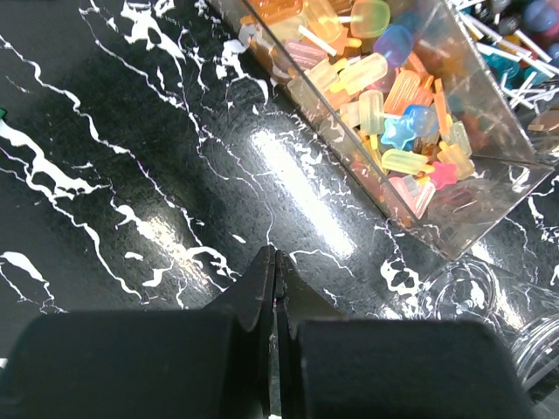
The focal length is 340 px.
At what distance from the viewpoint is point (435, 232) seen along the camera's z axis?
8.61 inches

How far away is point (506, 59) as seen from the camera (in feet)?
0.749

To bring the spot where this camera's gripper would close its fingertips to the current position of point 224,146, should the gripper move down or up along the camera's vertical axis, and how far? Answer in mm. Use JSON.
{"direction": "up", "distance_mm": 62}

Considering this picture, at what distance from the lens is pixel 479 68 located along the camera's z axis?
18.2 cm

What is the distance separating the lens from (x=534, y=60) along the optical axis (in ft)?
0.754

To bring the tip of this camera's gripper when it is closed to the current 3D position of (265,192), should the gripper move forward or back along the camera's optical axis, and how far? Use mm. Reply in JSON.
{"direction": "forward", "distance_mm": 82}

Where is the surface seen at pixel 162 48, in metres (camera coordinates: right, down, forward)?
(-0.069, -0.096, 0.197)

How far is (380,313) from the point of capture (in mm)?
276

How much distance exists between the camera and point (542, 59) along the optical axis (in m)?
0.231

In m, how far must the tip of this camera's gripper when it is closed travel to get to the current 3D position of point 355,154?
0.083

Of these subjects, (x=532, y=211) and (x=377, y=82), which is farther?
(x=532, y=211)

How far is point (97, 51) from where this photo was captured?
0.190 metres

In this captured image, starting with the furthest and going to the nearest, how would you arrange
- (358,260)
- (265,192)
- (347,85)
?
1. (358,260)
2. (265,192)
3. (347,85)

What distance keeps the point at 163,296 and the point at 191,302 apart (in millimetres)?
19

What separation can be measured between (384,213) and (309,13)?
0.461 ft

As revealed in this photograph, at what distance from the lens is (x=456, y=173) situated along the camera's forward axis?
23.4 centimetres

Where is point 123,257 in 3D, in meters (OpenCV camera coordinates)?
(-0.102, 0.029, 0.220)

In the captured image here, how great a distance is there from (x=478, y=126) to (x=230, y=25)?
0.552 feet

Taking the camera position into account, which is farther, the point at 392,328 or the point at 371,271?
the point at 371,271

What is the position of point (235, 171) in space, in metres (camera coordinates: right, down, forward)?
(-0.030, -0.027, 0.223)

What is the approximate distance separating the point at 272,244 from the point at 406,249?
10.8 cm

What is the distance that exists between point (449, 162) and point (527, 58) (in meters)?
0.088

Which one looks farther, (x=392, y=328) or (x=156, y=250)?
(x=156, y=250)

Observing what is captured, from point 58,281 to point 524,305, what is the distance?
0.378 metres

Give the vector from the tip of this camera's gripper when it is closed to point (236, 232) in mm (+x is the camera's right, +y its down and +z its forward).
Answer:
(-28, -6, 84)

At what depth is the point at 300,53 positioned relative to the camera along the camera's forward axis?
0.198 m

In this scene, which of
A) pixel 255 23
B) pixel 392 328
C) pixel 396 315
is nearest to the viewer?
pixel 392 328
